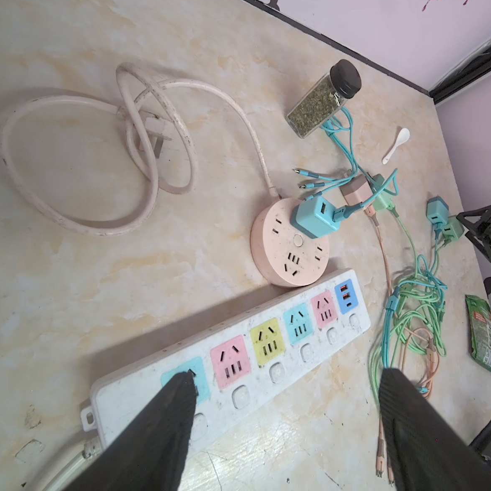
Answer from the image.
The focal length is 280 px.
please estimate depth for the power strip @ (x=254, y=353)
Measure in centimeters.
Estimated at 27.1 centimeters.
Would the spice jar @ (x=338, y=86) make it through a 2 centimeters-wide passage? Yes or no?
No
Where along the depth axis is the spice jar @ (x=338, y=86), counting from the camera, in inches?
It's roughly 13.5 inches from the lens.
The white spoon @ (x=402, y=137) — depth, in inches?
About 23.4 inches.
